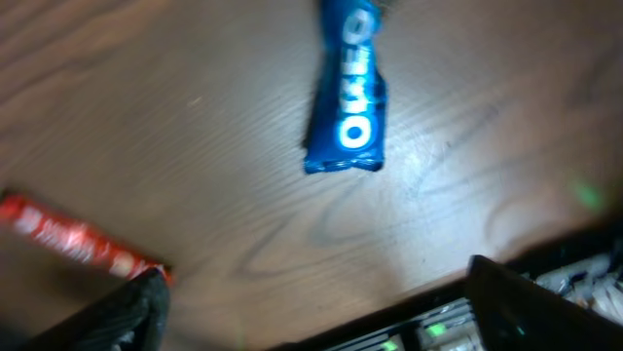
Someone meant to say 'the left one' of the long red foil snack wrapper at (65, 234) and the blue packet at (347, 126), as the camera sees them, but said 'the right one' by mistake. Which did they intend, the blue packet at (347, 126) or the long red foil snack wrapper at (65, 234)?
The long red foil snack wrapper

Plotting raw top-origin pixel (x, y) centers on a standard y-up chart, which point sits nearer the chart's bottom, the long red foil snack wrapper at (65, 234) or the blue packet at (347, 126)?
The blue packet

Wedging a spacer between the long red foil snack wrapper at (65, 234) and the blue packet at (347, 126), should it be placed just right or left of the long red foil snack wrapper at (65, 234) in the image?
Right

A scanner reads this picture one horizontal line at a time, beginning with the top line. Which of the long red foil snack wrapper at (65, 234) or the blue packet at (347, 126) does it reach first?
The blue packet

